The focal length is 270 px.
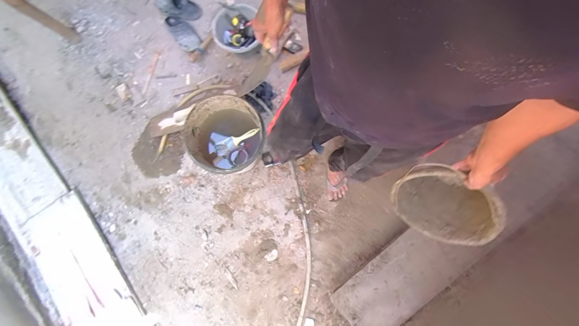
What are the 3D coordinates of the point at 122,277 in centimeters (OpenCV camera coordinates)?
(-77.4, 53.0, 125.7)

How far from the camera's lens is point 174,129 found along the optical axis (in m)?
1.367

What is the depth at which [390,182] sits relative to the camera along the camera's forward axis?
1302mm

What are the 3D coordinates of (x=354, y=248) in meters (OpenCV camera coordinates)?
(0.304, 0.402, 1.278)

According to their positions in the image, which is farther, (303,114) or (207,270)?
(207,270)

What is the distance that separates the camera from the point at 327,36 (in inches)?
12.00

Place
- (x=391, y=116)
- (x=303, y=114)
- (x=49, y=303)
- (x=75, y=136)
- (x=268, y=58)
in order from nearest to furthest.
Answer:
(x=391, y=116), (x=303, y=114), (x=268, y=58), (x=49, y=303), (x=75, y=136)

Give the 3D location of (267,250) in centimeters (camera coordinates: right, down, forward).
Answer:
(-10.3, 42.2, 130.4)

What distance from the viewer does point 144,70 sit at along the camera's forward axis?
144.8 cm

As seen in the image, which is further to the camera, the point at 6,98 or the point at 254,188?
the point at 6,98

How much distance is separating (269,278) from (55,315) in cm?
97.0

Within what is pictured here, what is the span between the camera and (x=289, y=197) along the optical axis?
1.334m

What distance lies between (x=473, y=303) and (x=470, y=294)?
4.5 cm

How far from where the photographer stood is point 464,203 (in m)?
0.879

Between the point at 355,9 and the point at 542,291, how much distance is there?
1.199 metres

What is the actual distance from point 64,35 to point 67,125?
0.500 m

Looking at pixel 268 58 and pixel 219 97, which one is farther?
pixel 219 97

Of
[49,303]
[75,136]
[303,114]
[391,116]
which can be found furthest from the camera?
[75,136]

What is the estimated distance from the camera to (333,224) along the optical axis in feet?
4.278

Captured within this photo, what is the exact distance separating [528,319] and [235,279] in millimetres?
1107

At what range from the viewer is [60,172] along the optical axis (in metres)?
1.415

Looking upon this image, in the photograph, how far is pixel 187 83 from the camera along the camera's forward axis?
4.737 ft

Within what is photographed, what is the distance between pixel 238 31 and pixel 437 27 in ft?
4.370
